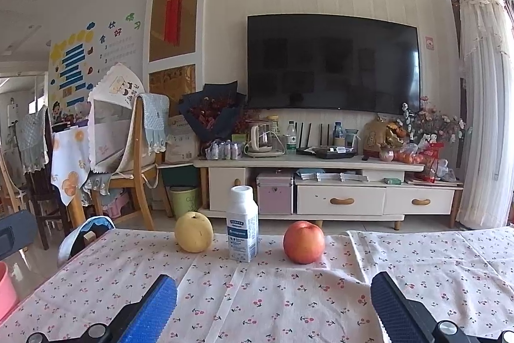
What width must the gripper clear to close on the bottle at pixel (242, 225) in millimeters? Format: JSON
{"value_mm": 58}
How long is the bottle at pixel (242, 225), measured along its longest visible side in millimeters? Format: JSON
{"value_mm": 140}
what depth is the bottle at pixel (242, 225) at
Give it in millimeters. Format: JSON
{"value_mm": 439}
